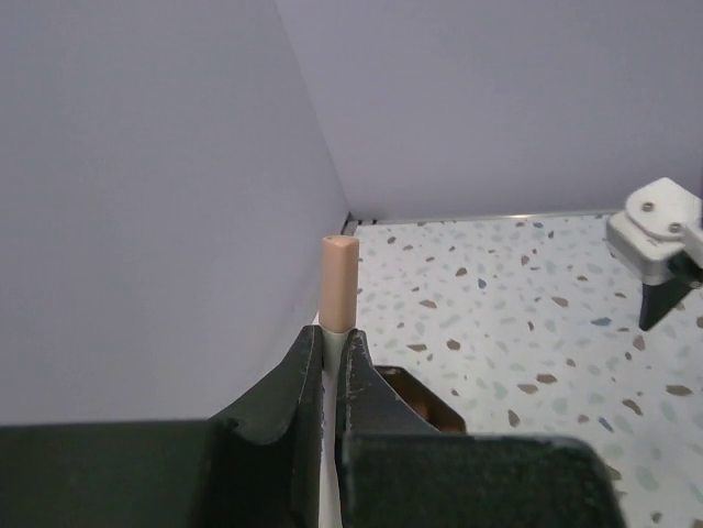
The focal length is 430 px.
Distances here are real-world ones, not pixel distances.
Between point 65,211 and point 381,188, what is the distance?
0.537 m

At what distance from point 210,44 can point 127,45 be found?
0.401ft

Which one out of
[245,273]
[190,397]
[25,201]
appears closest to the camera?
[25,201]

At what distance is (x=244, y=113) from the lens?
0.553 m

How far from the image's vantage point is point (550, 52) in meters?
0.561

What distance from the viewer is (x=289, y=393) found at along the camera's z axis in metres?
0.088

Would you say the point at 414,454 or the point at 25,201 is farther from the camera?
the point at 25,201

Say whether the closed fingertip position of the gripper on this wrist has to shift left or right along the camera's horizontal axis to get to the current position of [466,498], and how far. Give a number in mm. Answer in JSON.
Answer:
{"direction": "right", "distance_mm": 16}

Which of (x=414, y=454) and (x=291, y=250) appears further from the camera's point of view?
(x=291, y=250)

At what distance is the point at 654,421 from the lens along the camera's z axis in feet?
1.315

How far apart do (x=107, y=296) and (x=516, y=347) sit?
0.434 metres

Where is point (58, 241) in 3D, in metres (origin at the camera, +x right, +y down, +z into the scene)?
(-0.236, -0.021, 0.334)

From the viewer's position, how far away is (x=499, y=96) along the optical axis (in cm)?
61.7

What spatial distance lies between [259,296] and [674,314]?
19.72 inches

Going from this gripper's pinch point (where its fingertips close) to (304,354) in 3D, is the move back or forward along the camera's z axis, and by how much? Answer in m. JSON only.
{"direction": "back", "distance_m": 0.034}

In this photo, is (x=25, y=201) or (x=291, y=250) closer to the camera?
(x=25, y=201)

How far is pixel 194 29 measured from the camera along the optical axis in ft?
1.544

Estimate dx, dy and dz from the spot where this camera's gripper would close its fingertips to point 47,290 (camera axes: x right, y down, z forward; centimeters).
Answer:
(-23.1, -0.6, 17.8)

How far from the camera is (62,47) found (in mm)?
337

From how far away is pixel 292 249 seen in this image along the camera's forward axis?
0.659 m

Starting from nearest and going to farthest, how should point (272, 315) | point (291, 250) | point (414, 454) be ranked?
point (414, 454), point (272, 315), point (291, 250)

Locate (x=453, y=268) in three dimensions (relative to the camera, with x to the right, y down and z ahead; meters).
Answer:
(0.139, 0.002, 0.633)

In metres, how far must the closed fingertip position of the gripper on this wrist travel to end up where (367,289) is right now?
0.504

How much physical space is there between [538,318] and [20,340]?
51.6cm

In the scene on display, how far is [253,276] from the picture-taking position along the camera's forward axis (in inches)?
22.37

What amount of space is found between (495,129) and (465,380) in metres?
0.385

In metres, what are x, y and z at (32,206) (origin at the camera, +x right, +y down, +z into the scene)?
(-0.244, -0.046, 0.316)
